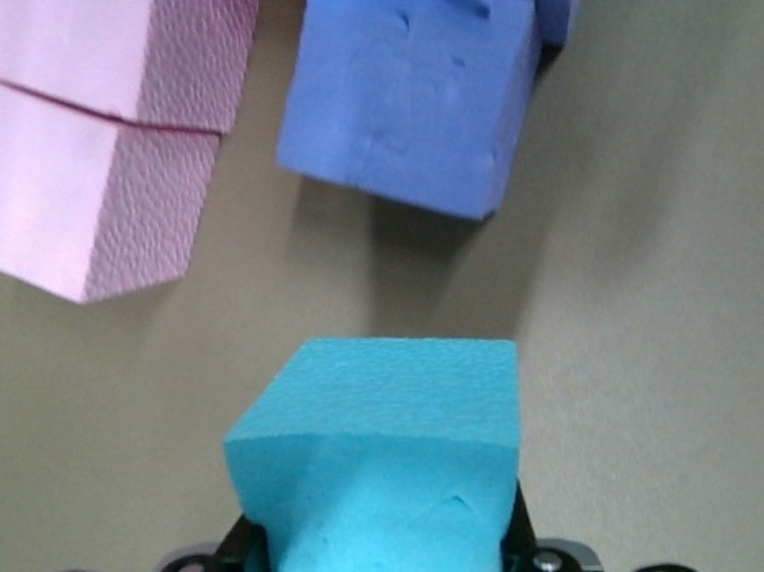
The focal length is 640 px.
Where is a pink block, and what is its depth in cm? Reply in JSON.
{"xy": [62, 198], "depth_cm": 19.6}
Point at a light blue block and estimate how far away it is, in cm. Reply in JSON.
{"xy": [372, 460], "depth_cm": 12.0}
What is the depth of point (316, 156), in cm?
17.8
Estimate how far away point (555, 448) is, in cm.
24.3
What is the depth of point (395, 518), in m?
0.123
